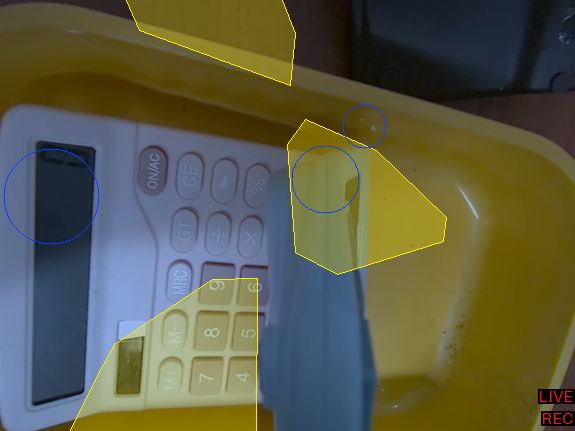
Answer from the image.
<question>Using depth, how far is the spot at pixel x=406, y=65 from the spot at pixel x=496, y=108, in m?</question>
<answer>Estimated: 0.074 m.</answer>
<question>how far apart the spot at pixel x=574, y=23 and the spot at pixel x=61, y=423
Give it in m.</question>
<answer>About 0.271 m.</answer>
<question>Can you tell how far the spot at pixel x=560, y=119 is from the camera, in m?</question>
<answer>Estimated at 0.219 m.</answer>
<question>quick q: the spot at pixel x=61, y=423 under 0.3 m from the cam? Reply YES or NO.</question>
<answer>YES.</answer>
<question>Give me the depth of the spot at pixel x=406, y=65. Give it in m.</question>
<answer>It's about 0.174 m away.</answer>
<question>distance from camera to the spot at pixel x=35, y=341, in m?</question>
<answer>Depth: 0.158 m.</answer>
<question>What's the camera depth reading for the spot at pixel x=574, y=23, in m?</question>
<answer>About 0.168 m.</answer>
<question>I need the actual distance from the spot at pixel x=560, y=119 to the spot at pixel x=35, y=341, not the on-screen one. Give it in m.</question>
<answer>~0.280 m</answer>
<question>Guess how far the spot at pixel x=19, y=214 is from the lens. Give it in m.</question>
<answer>Estimated at 0.150 m.</answer>
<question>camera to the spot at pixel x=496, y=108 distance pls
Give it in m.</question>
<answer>Its depth is about 0.213 m.</answer>
